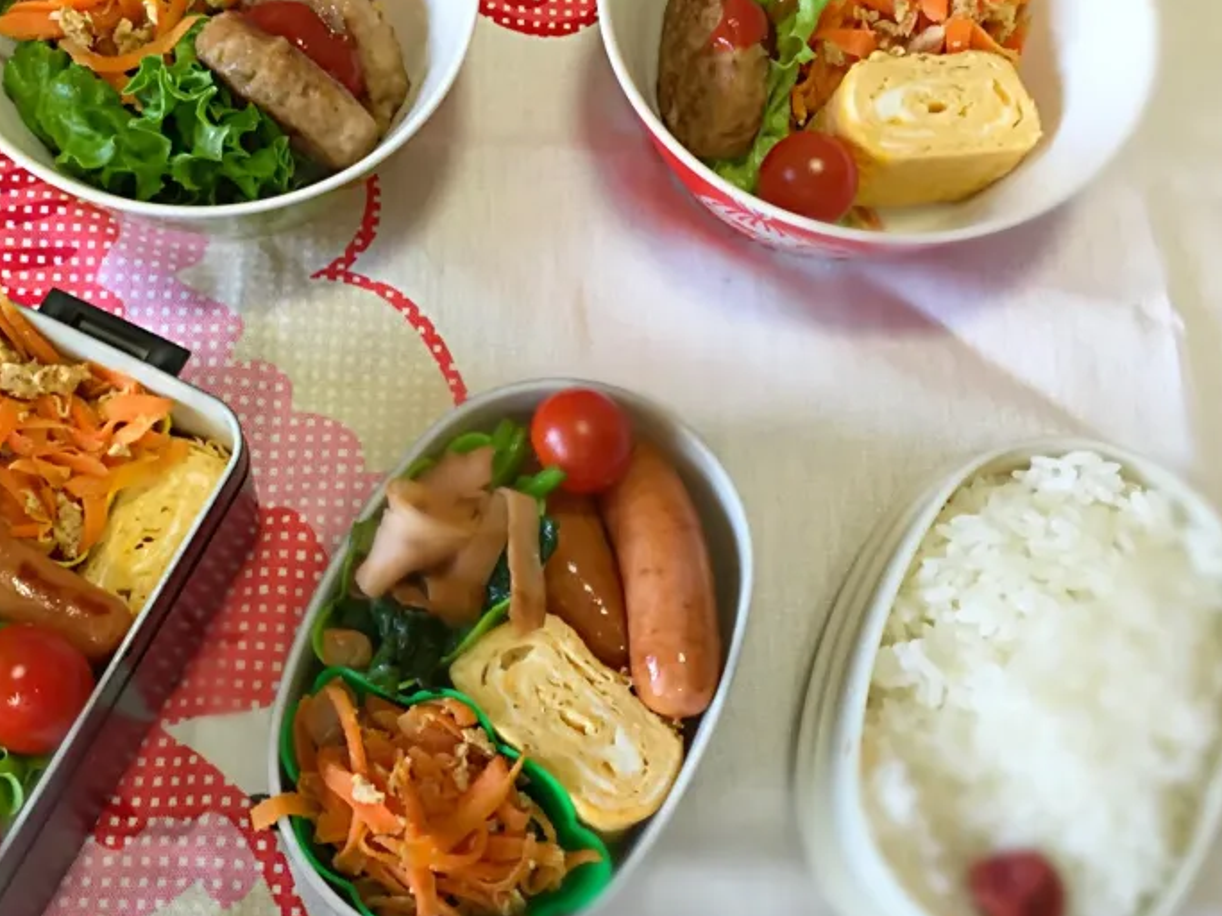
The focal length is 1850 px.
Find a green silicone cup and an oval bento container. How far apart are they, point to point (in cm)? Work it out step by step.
Green silicone cup: pixel (532, 788), depth ≈ 45.4 cm
Oval bento container: pixel (698, 734), depth ≈ 45.4 cm
Difference in the image plane ≈ 4.3 cm
Depth difference = 45.4 - 45.4 = 0.0 cm
Distance = √(difference in the image plane² + depth difference²) = √(4.3² + 0.0²) = 4.3 cm
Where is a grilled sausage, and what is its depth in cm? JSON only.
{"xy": [666, 585], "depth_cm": 46.3}
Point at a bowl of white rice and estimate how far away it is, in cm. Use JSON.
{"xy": [1026, 720], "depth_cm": 46.0}
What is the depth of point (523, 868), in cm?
44.4
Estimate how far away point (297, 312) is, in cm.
54.8
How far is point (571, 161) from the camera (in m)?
0.57
